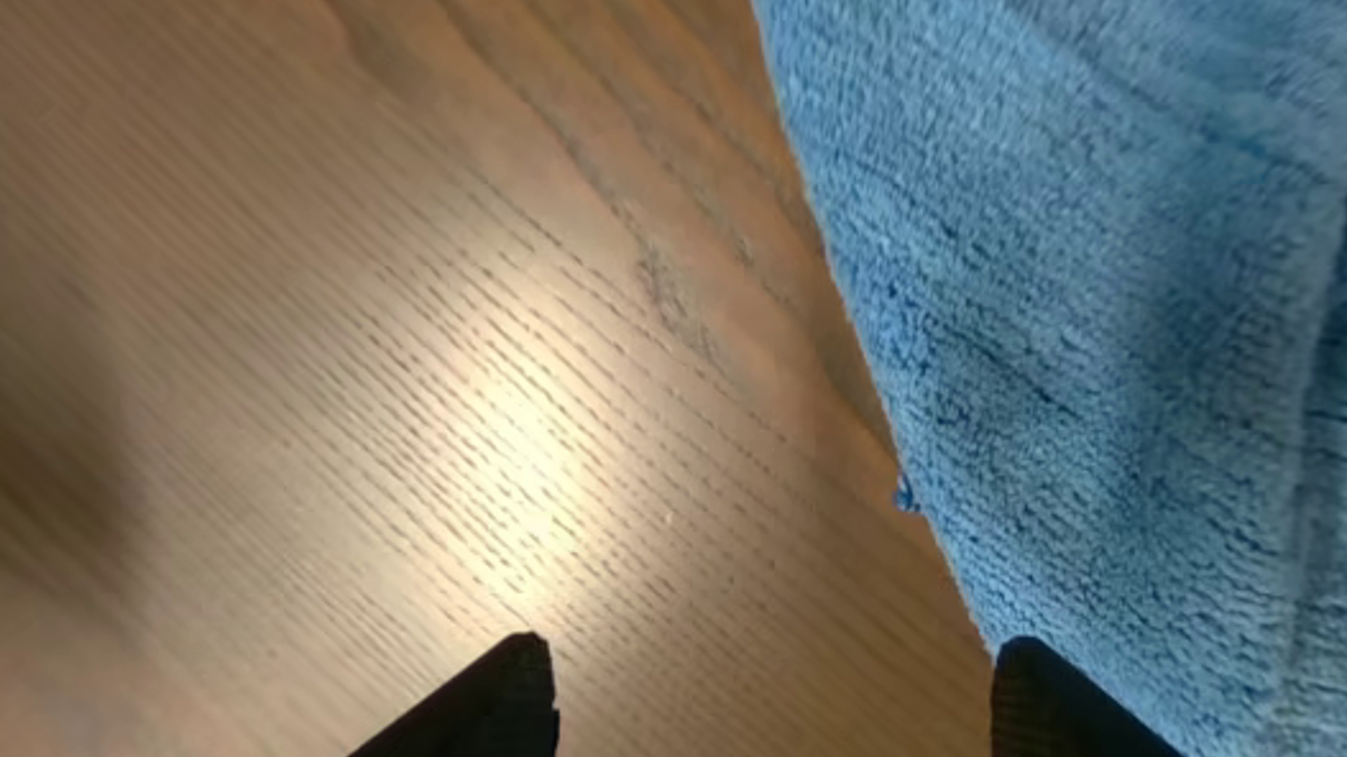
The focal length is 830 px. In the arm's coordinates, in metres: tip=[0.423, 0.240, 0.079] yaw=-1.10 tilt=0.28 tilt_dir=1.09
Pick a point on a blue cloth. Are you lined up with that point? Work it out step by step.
Blue cloth: at (1197, 159)
Spot straight below the gripper: (838, 474)
Gap right in the image ≈ 0.065 m
Gap up in the image ≈ 0.067 m
Image right, in the arm's axes = (cos(yaw), sin(yaw)) = (cos(-1.10), sin(-1.10)) = (0.454, -0.891)
Image up, in the arm's axes = (-sin(yaw), cos(yaw)) = (0.891, 0.454)
Move = gap right · image right + gap up · image up = 0.065 · (0.454, -0.891) + 0.067 · (0.891, 0.454) = (0.089, -0.027) m
Target = tip + move = (0.423, 0.240) + (0.089, -0.027) = (0.512, 0.213) m
Distance to move = √(0.089² + (-0.027)²) = 0.093 m
Lined up (within 0.02 m)? 0.093 ≥ 0.02, so no
